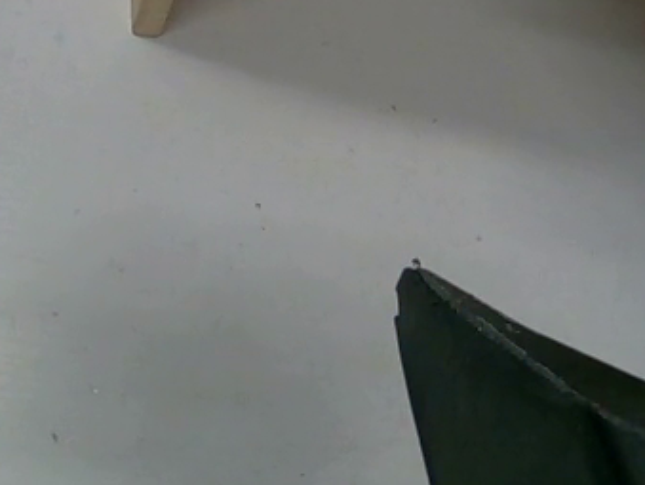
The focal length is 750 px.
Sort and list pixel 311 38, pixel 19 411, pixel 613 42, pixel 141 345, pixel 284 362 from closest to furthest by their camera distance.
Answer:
pixel 19 411 → pixel 141 345 → pixel 284 362 → pixel 311 38 → pixel 613 42

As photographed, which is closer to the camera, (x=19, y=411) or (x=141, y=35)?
(x=19, y=411)

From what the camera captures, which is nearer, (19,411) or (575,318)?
(19,411)

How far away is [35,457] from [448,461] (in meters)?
0.219

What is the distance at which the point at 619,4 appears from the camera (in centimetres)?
52.1

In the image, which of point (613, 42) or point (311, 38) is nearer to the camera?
point (311, 38)

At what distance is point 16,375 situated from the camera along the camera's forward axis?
0.970 feet

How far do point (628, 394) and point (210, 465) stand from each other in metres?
0.253

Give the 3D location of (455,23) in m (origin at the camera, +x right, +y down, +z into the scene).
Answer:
(0.079, -0.132, 0.457)

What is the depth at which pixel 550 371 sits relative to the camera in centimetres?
9.7

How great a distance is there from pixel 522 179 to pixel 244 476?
22.8 cm

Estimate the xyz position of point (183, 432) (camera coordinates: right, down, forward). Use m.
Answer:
(-0.059, 0.081, 0.317)

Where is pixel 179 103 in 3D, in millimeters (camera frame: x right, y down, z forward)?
(-72, -70, 365)

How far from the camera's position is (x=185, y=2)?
0.386 m

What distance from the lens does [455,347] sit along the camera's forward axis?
0.395 feet

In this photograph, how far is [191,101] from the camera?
0.368m

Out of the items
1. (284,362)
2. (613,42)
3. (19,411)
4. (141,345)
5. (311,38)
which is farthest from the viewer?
(613,42)

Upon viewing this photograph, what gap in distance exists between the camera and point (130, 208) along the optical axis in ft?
1.109

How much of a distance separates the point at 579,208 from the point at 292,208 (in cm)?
17.6

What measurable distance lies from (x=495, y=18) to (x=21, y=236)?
31.7cm

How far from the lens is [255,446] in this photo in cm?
32.8

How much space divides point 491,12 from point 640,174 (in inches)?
5.18

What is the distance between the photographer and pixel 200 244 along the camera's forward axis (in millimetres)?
346
